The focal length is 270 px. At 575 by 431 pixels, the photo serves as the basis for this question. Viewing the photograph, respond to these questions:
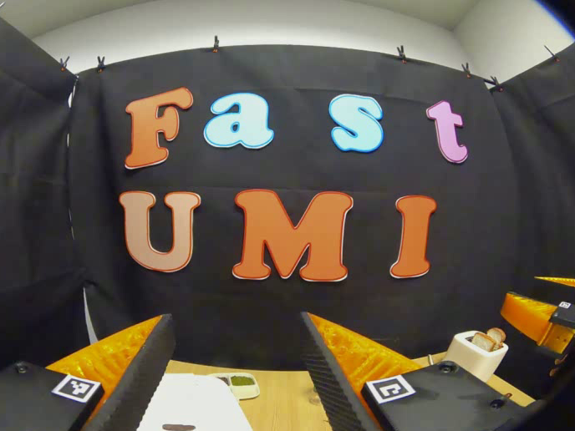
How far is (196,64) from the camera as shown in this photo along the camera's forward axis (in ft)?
2.852

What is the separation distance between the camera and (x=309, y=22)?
1006 millimetres

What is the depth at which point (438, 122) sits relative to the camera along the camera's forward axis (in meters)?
0.802

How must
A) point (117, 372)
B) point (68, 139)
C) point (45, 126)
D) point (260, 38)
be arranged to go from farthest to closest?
1. point (260, 38)
2. point (68, 139)
3. point (45, 126)
4. point (117, 372)

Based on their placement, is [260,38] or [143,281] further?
[260,38]

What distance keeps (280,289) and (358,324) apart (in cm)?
29.7

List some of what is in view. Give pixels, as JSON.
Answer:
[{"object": "counter", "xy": [284, 423]}, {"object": "shut rice cooker", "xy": [191, 428]}]

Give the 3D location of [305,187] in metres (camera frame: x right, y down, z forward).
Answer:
(0.056, -0.095, 0.805)

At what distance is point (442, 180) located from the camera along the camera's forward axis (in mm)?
777

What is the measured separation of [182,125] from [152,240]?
482 mm

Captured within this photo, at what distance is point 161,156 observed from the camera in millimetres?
848

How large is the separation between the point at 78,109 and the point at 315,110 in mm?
1025

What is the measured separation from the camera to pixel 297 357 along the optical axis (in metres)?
0.795

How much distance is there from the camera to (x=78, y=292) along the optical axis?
2.556ft

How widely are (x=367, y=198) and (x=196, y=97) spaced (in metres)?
0.721

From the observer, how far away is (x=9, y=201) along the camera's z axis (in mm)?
472

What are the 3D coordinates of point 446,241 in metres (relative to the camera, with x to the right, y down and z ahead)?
(0.511, 0.093, 0.739)

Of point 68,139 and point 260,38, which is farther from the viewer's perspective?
point 260,38
